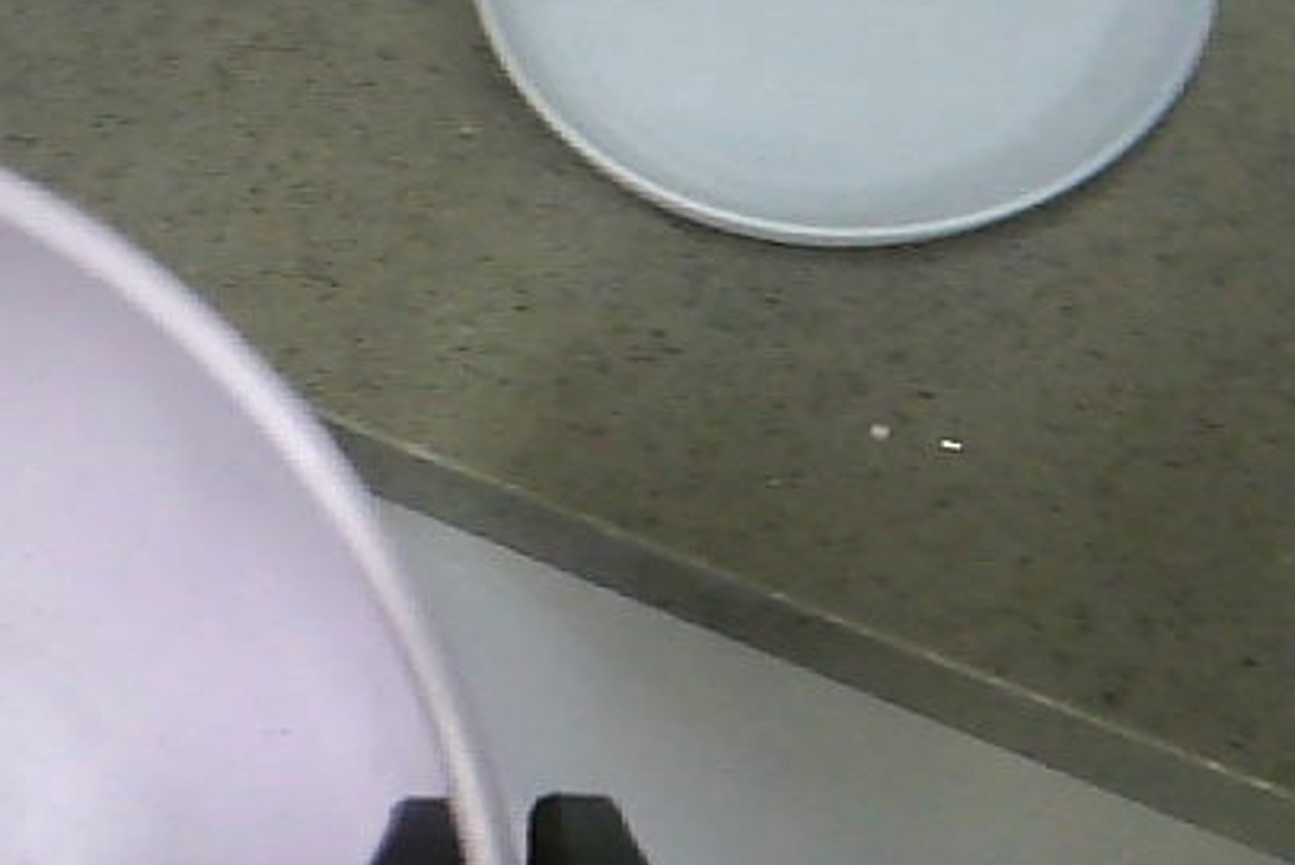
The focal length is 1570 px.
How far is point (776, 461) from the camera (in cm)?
42.0
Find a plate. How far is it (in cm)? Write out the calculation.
Location: (818, 23)
Edges: (483, 23), (1210, 23)
Apparent size = 1210 - 483 = 727 px
Real size ≈ 20.9 cm
Distance from the camera = focal length * real size / apparent size = 1570 * 20.9 / 727 = 45.1 cm
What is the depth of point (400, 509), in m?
0.46
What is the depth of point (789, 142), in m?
0.45
